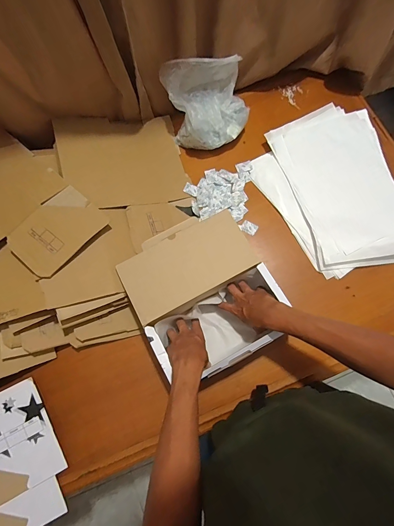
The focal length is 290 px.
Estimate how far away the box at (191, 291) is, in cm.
64.4
